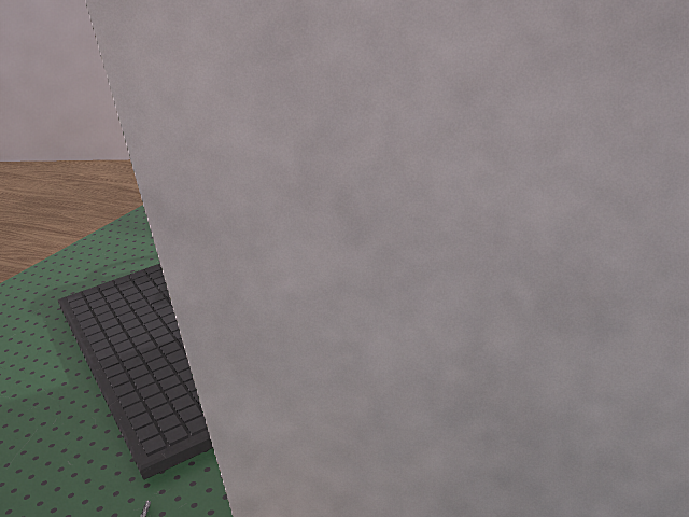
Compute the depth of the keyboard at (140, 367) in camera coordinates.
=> Around 0.709 meters.
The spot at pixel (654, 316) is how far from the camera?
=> That's 0.309 meters.
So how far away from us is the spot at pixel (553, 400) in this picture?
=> The spot at pixel (553, 400) sits about 0.343 meters away.
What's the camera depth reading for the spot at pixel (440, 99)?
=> The spot at pixel (440, 99) sits about 0.291 meters away.
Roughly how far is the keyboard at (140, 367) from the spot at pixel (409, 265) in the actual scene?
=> It's about 0.451 meters.
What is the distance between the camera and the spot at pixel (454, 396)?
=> Somewhere near 0.358 meters.
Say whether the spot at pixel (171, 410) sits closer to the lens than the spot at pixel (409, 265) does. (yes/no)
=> no
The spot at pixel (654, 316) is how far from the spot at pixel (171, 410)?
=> The distance is about 0.446 meters.
